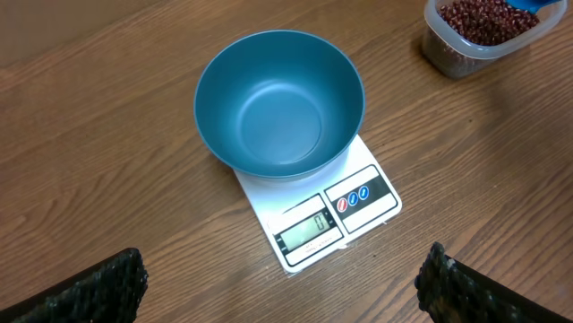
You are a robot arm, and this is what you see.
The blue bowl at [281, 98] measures 17cm across.
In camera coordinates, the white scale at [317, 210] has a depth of 33cm.
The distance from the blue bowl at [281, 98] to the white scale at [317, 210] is 14cm.
